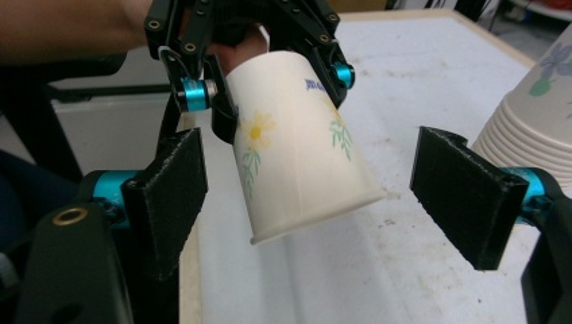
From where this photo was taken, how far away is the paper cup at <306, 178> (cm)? 11.4 centimetres
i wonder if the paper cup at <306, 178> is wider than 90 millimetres nope
